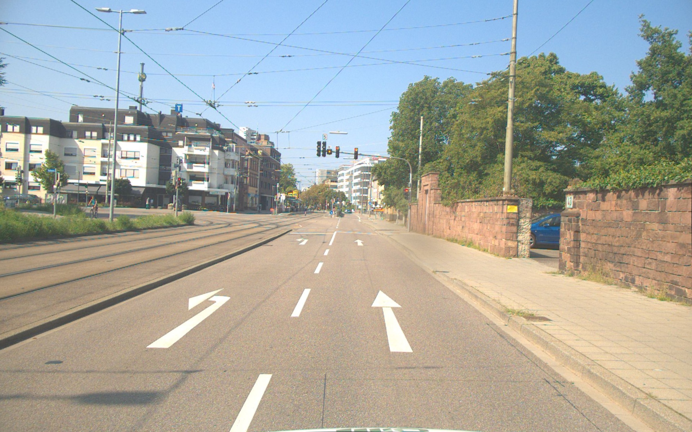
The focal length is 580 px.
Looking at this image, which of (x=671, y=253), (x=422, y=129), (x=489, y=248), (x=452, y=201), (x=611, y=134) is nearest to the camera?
(x=671, y=253)

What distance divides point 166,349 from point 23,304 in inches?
144

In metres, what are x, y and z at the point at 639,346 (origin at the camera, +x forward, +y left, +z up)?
(6.43, -3.18, -1.41)

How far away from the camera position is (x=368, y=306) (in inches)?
372

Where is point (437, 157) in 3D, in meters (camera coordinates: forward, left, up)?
(53.37, -7.82, 4.82)

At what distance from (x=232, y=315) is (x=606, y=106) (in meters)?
40.2

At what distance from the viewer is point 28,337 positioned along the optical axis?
682 centimetres

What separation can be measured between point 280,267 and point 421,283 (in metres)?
4.73

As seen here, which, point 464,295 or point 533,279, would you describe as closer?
point 464,295

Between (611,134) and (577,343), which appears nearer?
(577,343)

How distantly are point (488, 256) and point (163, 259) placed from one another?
1052 cm

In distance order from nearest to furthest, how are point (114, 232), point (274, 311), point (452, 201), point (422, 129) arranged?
1. point (274, 311)
2. point (114, 232)
3. point (452, 201)
4. point (422, 129)

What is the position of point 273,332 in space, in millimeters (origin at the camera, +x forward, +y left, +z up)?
(7560, 1016, -1493)

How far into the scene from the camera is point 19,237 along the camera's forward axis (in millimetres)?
18947

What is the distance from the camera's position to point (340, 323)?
323 inches

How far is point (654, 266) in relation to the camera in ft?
35.1

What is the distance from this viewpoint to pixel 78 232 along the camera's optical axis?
23.1m

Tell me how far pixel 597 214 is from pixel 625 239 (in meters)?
1.44

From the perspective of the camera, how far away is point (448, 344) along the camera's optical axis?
22.5 feet

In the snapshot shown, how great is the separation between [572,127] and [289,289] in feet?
110

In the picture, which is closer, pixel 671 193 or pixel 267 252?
pixel 671 193

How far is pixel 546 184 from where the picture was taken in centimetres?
3814

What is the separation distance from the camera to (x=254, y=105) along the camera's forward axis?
2432 cm
